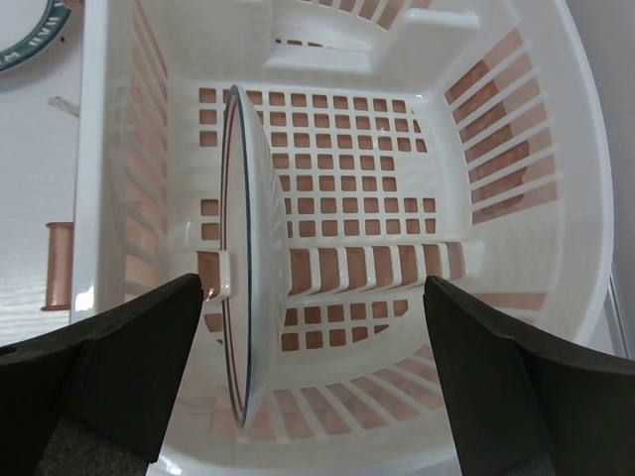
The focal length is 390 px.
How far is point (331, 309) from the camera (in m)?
0.357
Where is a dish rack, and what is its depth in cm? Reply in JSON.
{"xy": [435, 128], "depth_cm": 41.4}
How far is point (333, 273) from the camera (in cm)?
32.2
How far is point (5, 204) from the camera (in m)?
0.316
